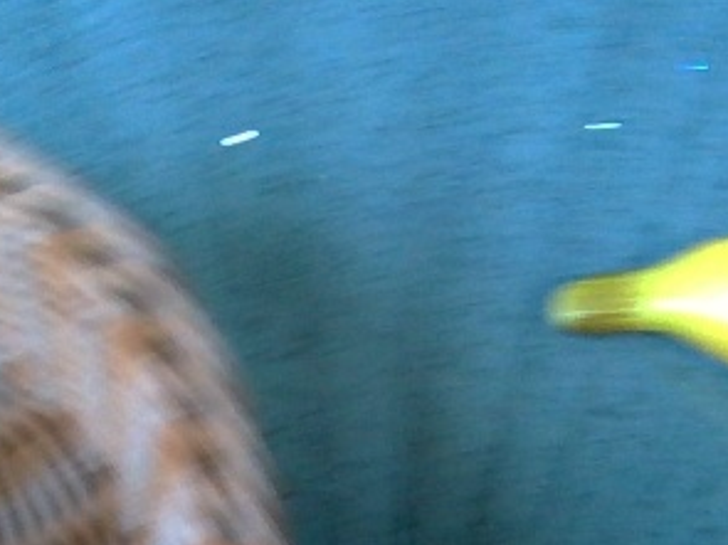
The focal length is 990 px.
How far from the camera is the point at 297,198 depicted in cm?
31.1

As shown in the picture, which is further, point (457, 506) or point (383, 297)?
point (383, 297)

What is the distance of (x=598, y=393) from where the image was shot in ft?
0.888

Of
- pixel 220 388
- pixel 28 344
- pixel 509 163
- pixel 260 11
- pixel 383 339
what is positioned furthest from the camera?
pixel 260 11

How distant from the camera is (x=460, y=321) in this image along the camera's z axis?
0.933 ft

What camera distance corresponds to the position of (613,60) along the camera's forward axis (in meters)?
0.341

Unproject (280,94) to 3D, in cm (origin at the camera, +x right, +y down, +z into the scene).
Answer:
(-2.7, -5.7, 33.5)

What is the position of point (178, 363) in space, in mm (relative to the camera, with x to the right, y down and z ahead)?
(-37, 18, 196)

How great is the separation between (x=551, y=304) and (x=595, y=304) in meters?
0.015

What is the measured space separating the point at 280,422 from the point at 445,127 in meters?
0.115

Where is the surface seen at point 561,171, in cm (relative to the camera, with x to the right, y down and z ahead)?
(6.2, -3.1, 31.4)

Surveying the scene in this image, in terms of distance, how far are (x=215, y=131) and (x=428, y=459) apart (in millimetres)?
132

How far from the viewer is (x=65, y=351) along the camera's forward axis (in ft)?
0.776

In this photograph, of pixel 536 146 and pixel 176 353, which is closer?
pixel 176 353

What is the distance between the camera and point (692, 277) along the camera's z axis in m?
0.267

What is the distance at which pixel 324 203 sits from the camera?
0.310 metres

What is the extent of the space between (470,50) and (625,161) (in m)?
0.067

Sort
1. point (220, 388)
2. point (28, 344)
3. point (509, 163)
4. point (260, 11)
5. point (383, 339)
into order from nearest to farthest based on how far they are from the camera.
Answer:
point (220, 388) < point (28, 344) < point (383, 339) < point (509, 163) < point (260, 11)

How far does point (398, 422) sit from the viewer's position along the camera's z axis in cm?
26.8

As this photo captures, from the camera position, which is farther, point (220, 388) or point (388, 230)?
point (388, 230)

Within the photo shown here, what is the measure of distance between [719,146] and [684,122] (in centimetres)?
1.4

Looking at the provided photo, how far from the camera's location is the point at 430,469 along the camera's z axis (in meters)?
0.260

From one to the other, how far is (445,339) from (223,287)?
67 millimetres
